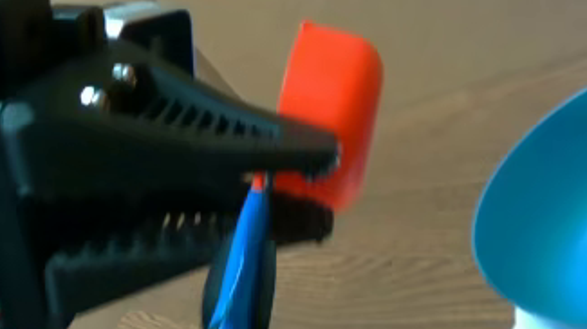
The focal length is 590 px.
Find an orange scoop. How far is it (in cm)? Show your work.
Position in the image: (331, 91)
Opposite edges: (278, 107), (372, 126)
Size in the image = sqrt((372 - 278)**2 + (126 - 107)**2) = 96 px
Physical size ~ 2.8 cm
Depth = focal length * physical size / size in the image = 590 * 2.8 / 96 = 17.2 cm
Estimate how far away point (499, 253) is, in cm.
34.2
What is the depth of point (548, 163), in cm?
33.9
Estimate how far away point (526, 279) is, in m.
0.338
